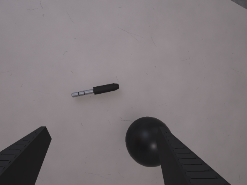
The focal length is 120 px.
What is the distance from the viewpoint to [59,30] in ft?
0.53

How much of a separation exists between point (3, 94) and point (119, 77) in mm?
151

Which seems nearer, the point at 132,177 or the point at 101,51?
the point at 101,51

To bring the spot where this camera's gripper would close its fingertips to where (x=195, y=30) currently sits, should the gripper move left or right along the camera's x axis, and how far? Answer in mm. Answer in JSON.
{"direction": "right", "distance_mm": 141}

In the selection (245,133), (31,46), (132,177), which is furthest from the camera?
(245,133)

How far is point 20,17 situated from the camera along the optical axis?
14.8 cm

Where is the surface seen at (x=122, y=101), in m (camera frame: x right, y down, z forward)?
(-0.001, 0.014, 0.195)

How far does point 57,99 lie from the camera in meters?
0.17

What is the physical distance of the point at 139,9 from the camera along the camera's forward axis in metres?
0.18

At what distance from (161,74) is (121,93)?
74 millimetres

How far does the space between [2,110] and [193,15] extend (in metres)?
0.31

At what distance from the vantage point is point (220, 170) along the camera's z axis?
0.27 metres

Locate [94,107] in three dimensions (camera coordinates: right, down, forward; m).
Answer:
(-0.044, 0.022, 0.185)

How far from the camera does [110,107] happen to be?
0.19m

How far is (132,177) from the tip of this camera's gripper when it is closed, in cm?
15.8

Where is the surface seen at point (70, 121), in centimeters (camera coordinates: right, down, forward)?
(-7.7, 4.2, 17.9)

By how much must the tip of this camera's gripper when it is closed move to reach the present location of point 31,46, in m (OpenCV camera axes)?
(-0.097, -0.095, 0.041)

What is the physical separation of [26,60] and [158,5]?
0.664 feet

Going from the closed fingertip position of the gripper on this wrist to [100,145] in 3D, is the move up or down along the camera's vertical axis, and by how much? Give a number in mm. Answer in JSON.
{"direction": "down", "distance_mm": 46}

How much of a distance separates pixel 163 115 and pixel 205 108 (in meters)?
0.09

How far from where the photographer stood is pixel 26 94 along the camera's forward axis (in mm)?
160

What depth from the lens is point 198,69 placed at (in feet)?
0.73

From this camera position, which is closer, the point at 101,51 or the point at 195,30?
the point at 101,51

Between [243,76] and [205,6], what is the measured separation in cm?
16.1

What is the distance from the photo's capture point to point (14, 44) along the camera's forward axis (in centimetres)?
15.0

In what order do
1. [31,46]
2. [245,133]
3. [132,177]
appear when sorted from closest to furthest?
[31,46] → [132,177] → [245,133]
